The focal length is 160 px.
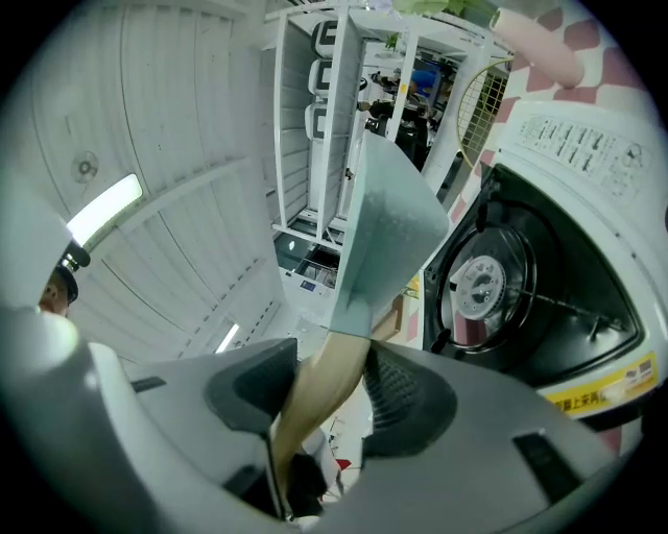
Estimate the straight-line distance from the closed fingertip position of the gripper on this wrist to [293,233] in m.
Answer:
1.660

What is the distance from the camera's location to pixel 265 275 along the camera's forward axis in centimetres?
368.1

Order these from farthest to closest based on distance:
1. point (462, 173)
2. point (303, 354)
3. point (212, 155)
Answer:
point (303, 354) → point (212, 155) → point (462, 173)

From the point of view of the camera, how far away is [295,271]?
18.435 feet

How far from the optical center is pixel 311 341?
368.5cm

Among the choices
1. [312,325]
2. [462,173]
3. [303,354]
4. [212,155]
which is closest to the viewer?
[462,173]

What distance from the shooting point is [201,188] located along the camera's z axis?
145.4 cm

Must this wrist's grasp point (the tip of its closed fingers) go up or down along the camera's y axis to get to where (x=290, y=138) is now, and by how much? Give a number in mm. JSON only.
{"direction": "up", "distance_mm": 1158}

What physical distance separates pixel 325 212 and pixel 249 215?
5.560ft

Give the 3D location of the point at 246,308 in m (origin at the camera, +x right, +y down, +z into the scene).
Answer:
(-1.973, 1.025, 3.340)

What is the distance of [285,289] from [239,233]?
2980 mm

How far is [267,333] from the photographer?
13.276ft

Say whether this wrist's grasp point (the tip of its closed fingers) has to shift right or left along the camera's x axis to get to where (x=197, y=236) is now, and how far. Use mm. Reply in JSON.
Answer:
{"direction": "left", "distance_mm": 1708}

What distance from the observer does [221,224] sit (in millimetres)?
1978

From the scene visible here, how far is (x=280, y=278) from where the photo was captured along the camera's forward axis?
155.86 inches

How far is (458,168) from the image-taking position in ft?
4.022

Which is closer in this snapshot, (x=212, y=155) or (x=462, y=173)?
(x=462, y=173)

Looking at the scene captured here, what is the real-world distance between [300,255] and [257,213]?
354.0 cm

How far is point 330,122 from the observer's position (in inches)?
32.75

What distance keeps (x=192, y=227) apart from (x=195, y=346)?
1.858 metres

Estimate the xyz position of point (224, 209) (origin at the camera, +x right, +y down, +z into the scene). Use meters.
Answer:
(-1.513, -0.783, 1.919)

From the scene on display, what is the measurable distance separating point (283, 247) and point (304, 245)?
2.771 ft

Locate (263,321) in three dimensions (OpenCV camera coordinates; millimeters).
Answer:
(-1948, 1649, 4154)

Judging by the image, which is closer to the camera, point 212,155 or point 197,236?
point 212,155

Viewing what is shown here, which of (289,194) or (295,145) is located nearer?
(295,145)

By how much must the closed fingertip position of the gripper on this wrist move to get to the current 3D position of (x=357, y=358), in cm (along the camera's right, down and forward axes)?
(2.1, 0.0, -2.7)

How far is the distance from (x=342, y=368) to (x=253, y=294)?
389.0cm
